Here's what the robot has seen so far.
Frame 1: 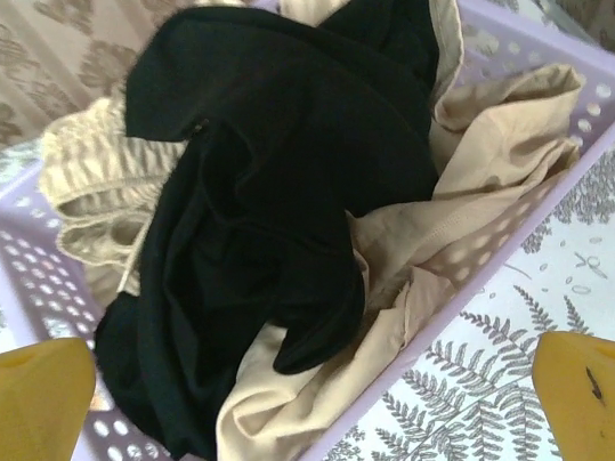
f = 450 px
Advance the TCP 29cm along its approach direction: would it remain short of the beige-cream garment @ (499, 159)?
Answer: nope
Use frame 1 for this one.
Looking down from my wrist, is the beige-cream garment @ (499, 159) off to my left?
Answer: nope
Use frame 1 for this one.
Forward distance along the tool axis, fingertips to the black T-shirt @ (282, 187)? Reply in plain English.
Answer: 8.1cm ahead.
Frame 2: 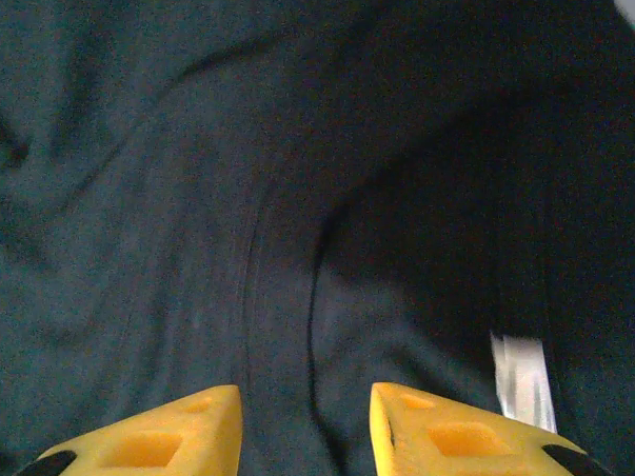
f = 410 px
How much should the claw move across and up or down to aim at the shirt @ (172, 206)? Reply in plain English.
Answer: Adjust 4.5cm to the left and 2.5cm up.
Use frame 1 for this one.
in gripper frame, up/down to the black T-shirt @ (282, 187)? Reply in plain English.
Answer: Around 0.1cm up, I think.
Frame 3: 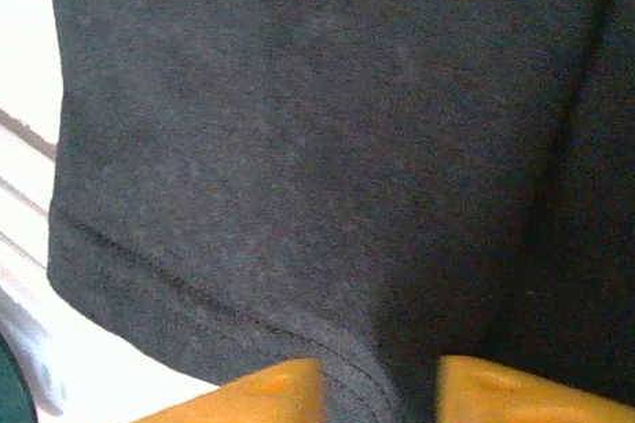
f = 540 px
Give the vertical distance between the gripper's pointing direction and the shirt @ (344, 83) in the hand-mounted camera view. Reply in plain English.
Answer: Shift 5.0cm up to line up.
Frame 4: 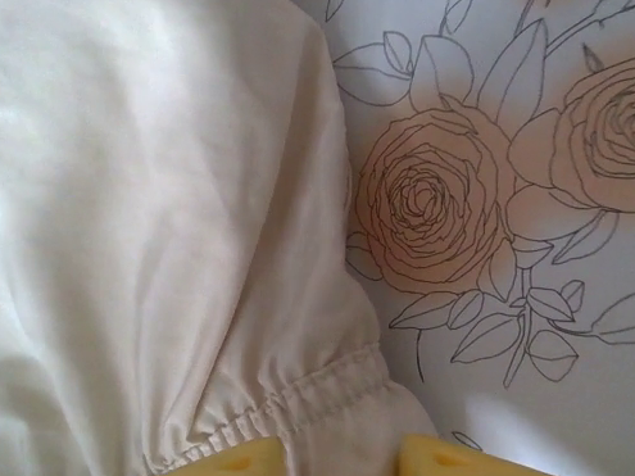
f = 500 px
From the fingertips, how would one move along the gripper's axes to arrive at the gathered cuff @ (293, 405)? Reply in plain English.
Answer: 1.0cm to the left, 0.1cm up and 1.4cm forward, gripper frame.
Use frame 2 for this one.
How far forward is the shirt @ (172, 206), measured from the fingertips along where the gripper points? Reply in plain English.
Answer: Approx. 6.5cm.
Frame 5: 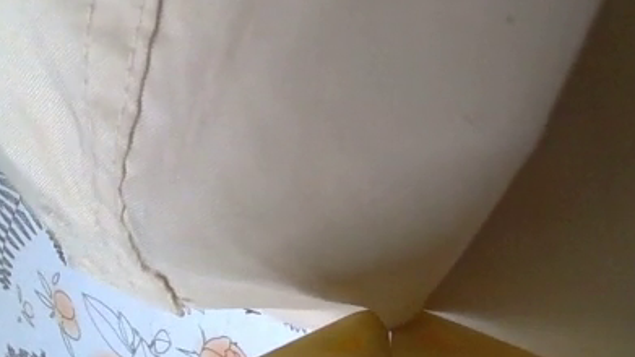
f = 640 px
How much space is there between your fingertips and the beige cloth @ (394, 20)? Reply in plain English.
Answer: Estimated at 4.9cm.
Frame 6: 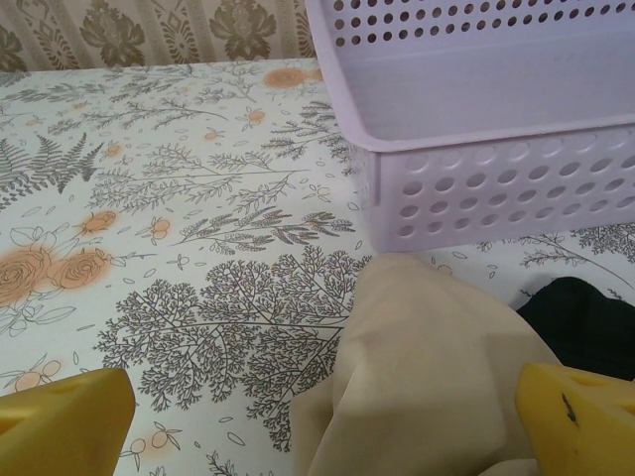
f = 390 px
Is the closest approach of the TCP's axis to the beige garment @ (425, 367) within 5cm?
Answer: yep
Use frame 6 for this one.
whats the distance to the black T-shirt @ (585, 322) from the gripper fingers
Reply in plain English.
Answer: About 12.8cm from the black T-shirt @ (585, 322).
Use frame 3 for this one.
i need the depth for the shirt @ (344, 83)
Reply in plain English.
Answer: Approximately 8.4cm.
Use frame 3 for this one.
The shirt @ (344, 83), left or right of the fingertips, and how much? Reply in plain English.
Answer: Something like 0.6cm to the left.
